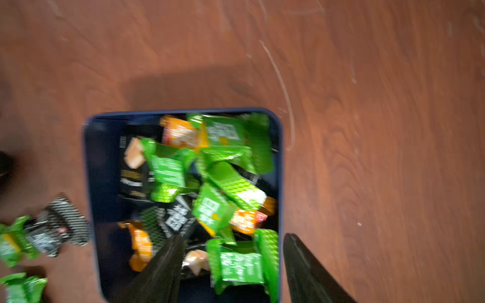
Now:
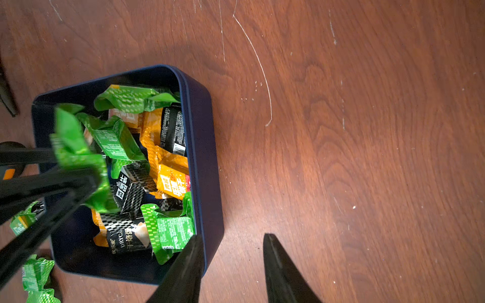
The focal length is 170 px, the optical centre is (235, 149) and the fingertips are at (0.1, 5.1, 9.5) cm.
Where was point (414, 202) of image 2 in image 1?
[406, 221]
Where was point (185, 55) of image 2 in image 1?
[209, 74]
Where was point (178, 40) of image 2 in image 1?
[203, 58]
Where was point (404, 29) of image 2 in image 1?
[411, 77]
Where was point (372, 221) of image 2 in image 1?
[373, 235]
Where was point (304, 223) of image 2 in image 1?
[316, 238]
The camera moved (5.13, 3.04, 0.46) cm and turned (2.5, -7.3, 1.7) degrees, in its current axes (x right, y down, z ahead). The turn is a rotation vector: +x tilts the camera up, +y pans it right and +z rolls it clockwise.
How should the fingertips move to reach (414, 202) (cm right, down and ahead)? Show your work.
In image 1: (406, 221)
Lens distortion: small
Corrected for the turn = (406, 221) rotated by (-2.5, 7.3, -1.7) degrees = (464, 236)
Disparity in x = 464 - 414 = 50 px
Pixels from centre = 464 - 235 = 229 px
Depth = (focal length * move right - pixels from centre * move ahead) / disparity = (170 * 5.13 - 229 * 0.46) / 50 = (872.1 - 105.34) / 50 = 766.76 / 50 = 15.3 cm
Right of the camera ≈ 16.2 cm
Down from the camera ≈ 4.5 cm
Offset = (right, down, depth) - fingertips = (16.2, 4.5, 15.3) - (0.1, 5.1, 9.5) = (16.1, -0.6, 5.8) cm
Is that point where the fingertips would close? no
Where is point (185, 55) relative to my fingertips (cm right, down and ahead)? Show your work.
In image 1: (209, 74)
Lens distortion: small
Corrected for the turn = (209, 74) rotated by (-2.5, 7.3, -1.7) degrees = (229, 84)
Disparity in x = 229 - 185 = 44 px
Pixels from centre = 229 - 235 = -6 px
Depth = (focal length * move right - pixels from centre * move ahead) / disparity = (170 * 5.13 - (-6) * 0.46) / 44 = (872.1 - (-2.76)) / 44 = 874.86 / 44 = 19.9 cm
Right of the camera ≈ -5.8 cm
Down from the camera ≈ -10.2 cm
Offset = (right, down, depth) - fingertips = (-5.8, -10.2, 19.9) - (0.1, 5.1, 9.5) = (-5.9, -15.3, 10.4) cm
Is that point where the fingertips would close? no
